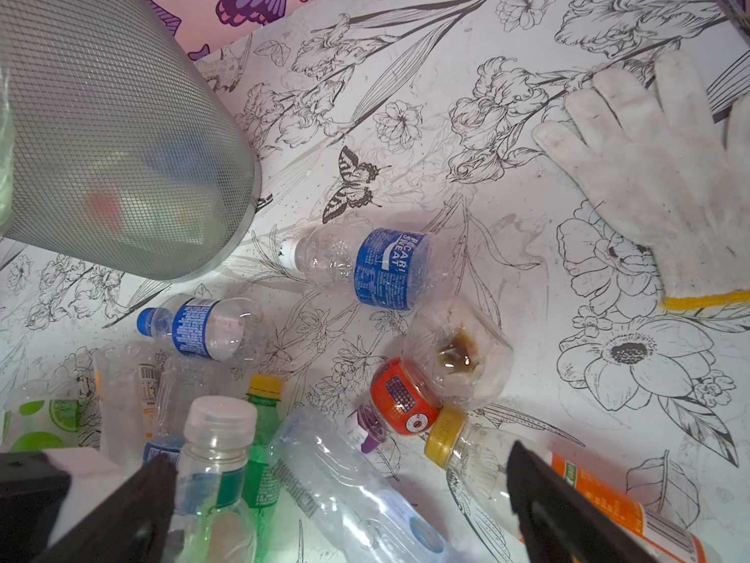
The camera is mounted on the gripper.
What planar nudge makes the fingers point straight at the white glove at [668, 176]? right 26.7 cm, up 3.3 cm
Report the distance the white glove at [668, 176] lies ahead of the fingertips along the gripper's heading. 22.5 cm
